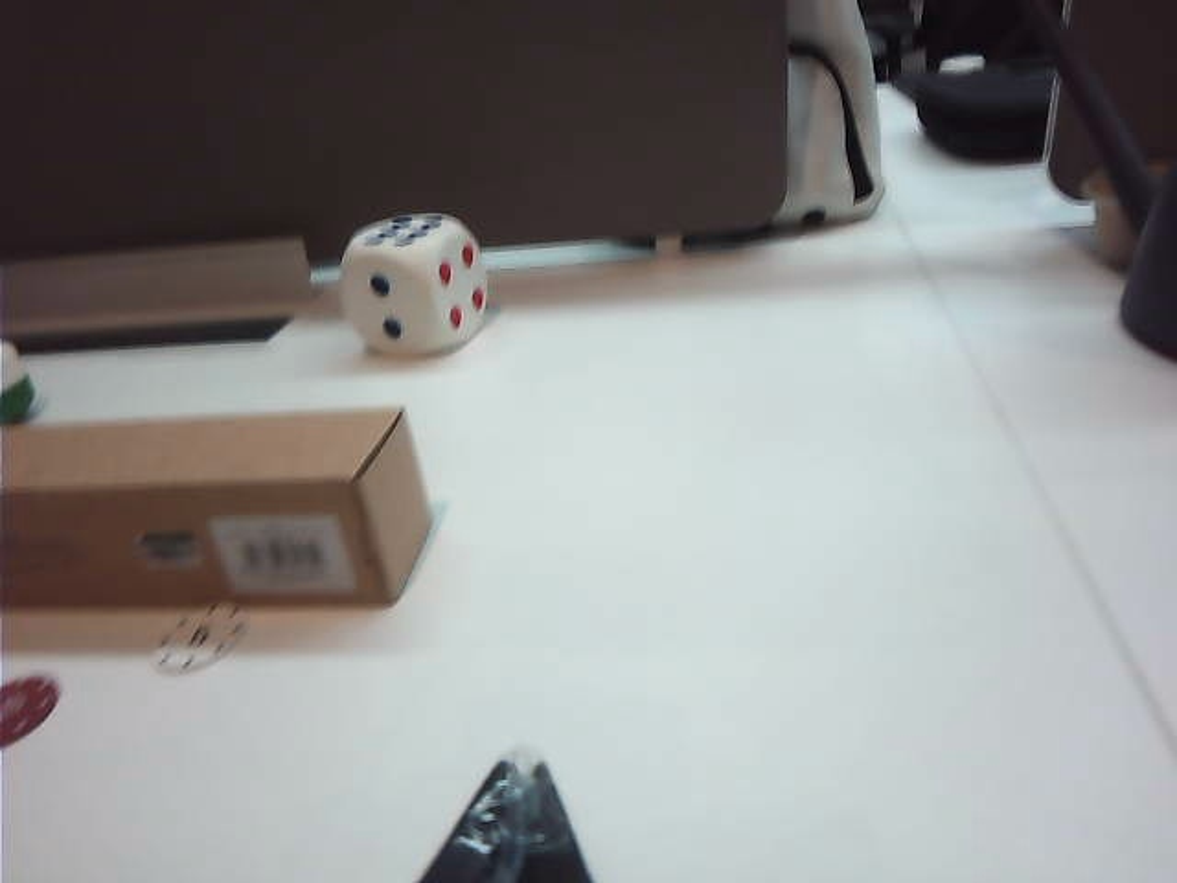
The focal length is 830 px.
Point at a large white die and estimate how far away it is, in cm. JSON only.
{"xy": [414, 293], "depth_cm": 58.6}
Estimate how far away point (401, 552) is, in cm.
38.4
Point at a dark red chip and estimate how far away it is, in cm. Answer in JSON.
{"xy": [30, 698], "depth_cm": 35.1}
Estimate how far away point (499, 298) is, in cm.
70.1
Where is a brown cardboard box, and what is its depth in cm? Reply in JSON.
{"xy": [287, 506], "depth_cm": 35.6}
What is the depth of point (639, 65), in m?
0.653
